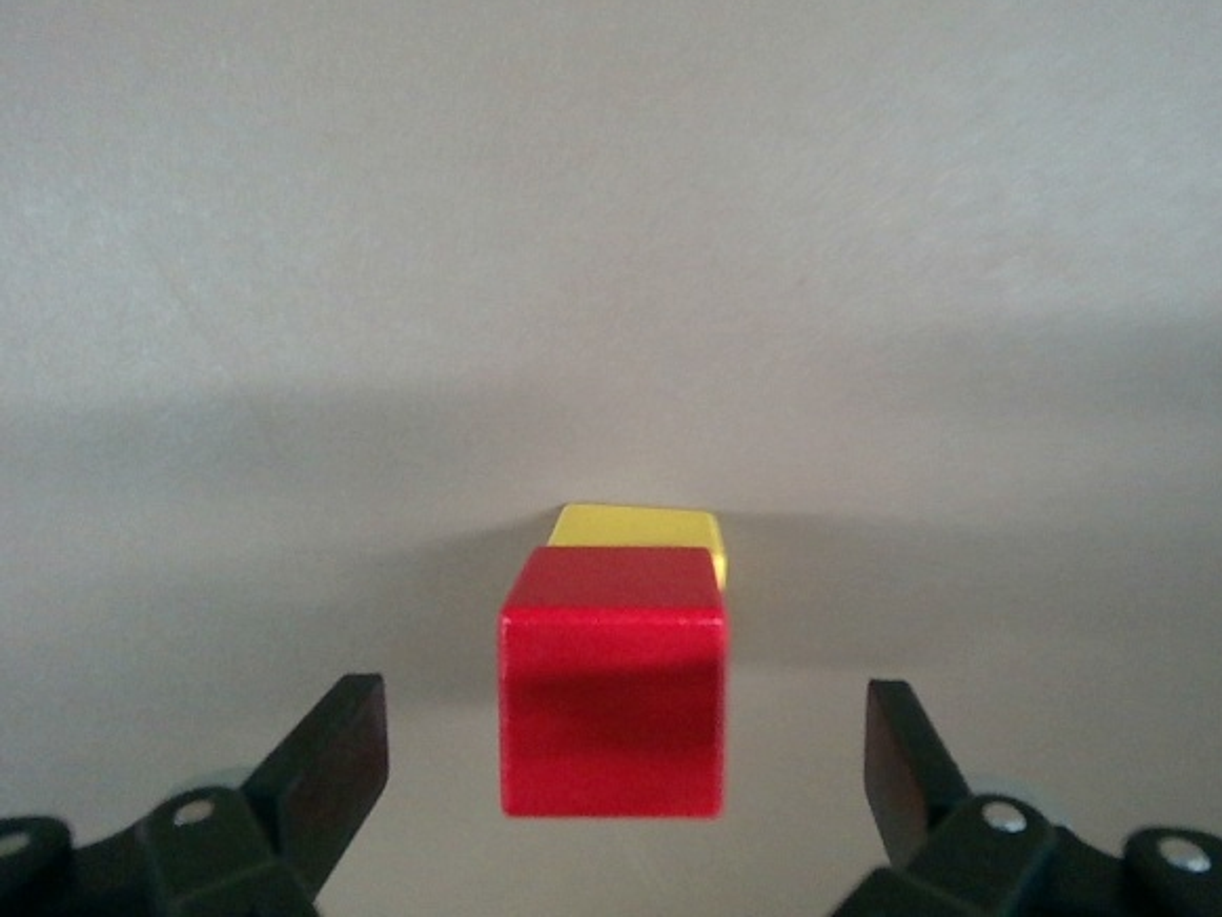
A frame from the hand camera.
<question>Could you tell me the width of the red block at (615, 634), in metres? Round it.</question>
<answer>Looks like 0.05 metres.</answer>
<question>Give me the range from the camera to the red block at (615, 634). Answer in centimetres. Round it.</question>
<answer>18 centimetres from the camera.</answer>
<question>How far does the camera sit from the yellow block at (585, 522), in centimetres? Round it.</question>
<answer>Looks like 26 centimetres.</answer>
